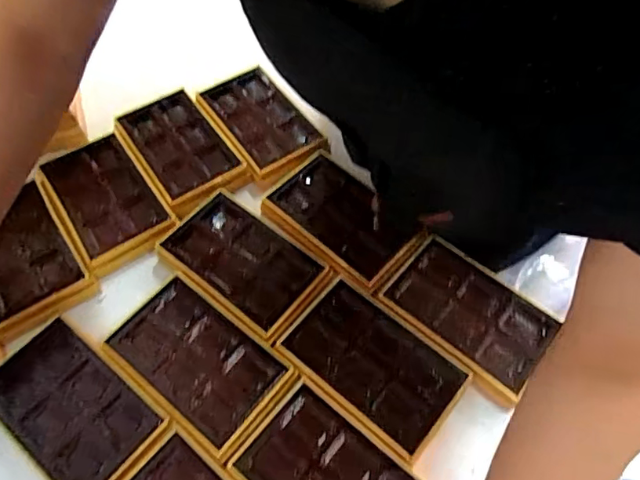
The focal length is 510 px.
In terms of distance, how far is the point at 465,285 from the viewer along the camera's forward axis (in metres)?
0.543

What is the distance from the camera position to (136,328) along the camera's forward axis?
508mm

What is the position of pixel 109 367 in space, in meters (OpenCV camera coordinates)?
(-0.202, 0.122, 0.497)

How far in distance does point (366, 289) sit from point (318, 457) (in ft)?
0.559

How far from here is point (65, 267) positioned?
0.548 m

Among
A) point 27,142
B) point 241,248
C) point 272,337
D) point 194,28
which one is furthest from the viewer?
point 194,28

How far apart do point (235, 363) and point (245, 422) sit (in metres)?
0.056

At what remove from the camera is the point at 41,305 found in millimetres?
527

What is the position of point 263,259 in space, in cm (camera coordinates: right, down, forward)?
(-6.1, 2.1, 55.3)

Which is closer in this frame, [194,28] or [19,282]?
[19,282]

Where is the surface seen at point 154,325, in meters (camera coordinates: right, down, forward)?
(-0.164, 0.084, 0.511)

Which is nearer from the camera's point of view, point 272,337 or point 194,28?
point 272,337

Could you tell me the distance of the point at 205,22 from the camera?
2.225ft

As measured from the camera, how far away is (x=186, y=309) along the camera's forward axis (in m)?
0.523

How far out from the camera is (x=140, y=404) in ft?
1.561

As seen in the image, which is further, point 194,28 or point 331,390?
point 194,28

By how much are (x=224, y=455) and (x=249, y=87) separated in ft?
1.532

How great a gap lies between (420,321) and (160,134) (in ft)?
1.312

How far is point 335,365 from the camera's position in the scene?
19.68 inches

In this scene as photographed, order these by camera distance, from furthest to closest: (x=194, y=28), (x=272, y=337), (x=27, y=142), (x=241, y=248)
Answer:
(x=194, y=28) → (x=241, y=248) → (x=272, y=337) → (x=27, y=142)

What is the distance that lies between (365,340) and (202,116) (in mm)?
361

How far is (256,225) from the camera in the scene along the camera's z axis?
1.888 ft

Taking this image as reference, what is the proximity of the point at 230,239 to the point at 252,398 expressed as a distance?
0.578 ft
